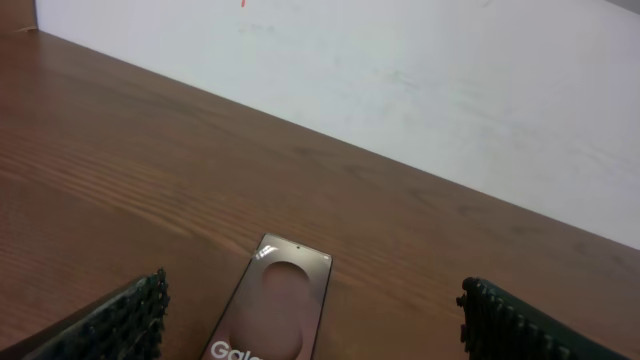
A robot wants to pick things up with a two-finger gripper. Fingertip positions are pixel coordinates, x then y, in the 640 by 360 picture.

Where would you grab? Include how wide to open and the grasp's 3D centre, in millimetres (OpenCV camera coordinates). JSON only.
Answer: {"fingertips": [[291, 282], [301, 243]], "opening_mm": 56, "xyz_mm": [-26, 82, 329]}

